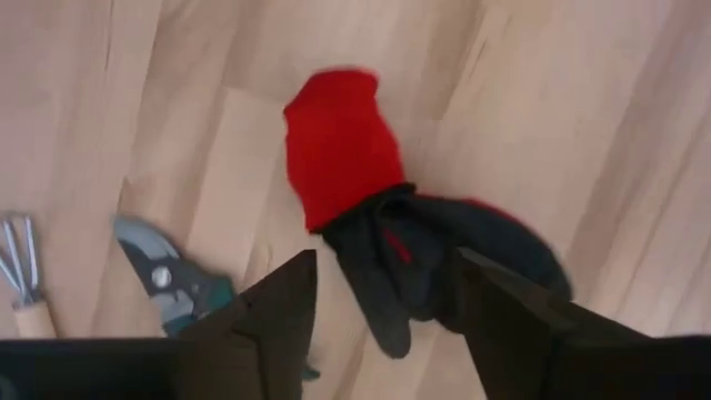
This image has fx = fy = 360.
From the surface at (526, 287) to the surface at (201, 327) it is 0.066 m.
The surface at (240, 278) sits 0.240 m from the camera.
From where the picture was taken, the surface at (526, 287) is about 0.079 m away.
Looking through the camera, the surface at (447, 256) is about 0.198 m away.
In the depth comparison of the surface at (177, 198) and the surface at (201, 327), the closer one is the surface at (201, 327).
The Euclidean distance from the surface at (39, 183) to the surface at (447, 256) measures 0.259 m.
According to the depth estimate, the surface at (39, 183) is 0.230 m from the camera.
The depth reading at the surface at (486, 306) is 0.085 m.
